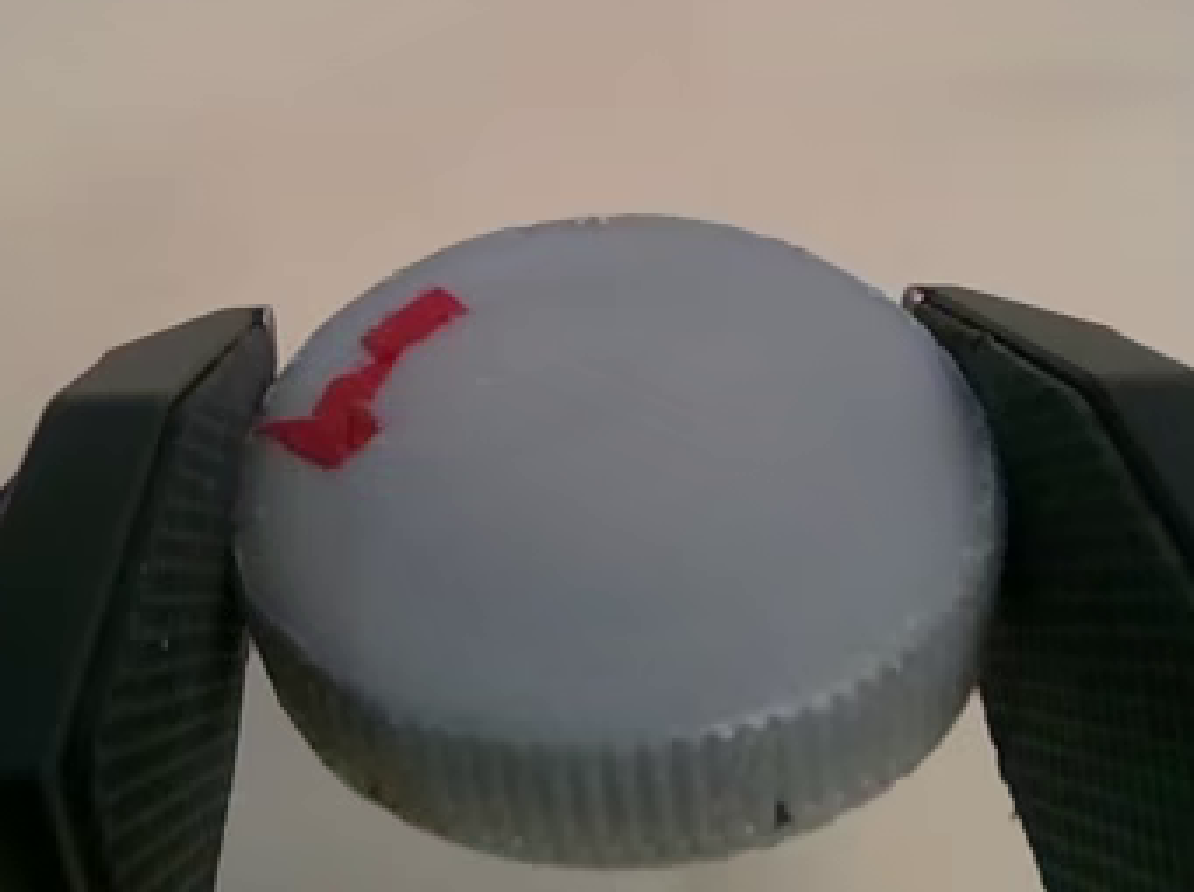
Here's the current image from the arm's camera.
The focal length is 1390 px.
Can you estimate how wide the lid at <618, 526> actually is? Give it in millimeters.
44 mm.
Work out how far the lid at <618, 526> is from the camera's viewpoint. Give it in millimeters.
78 mm.
